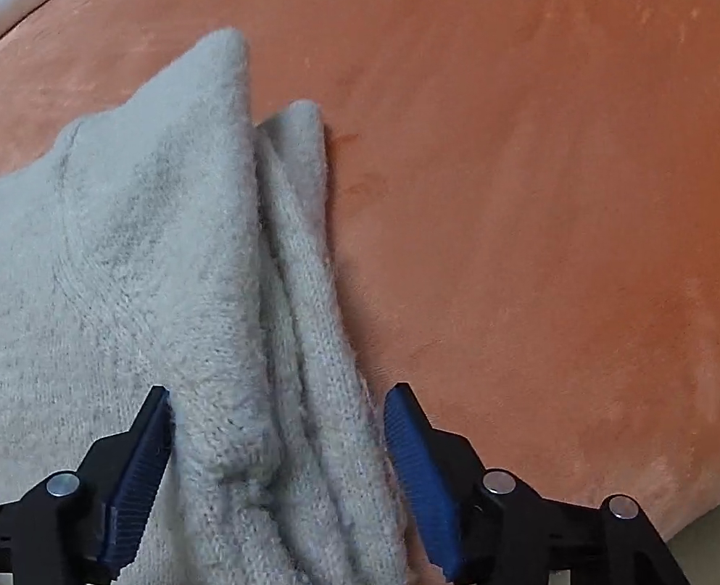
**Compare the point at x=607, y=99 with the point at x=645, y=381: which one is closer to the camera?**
point at x=645, y=381

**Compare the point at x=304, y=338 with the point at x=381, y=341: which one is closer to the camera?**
point at x=304, y=338

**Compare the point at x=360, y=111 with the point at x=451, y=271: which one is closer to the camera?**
point at x=451, y=271

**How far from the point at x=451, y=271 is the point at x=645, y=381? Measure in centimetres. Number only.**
8.5

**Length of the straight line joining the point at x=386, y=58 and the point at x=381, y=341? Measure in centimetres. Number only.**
16.6

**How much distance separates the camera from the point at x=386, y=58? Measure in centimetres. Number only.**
23.3

